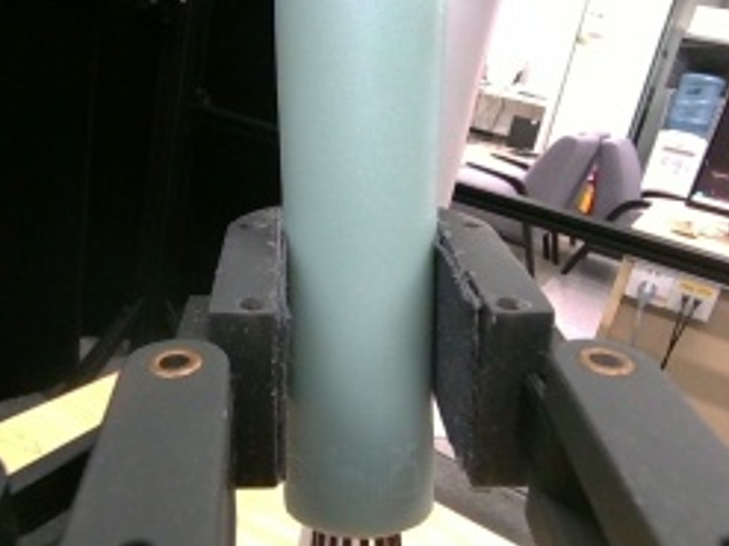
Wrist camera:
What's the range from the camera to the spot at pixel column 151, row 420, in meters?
0.062 m
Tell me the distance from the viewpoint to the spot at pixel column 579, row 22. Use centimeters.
443.2 cm
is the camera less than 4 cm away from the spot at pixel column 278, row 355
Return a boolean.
false
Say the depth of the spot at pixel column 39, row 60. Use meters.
1.125 m
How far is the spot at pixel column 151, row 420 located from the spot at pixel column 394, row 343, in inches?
1.6 in
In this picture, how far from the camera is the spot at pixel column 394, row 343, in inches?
3.7 in
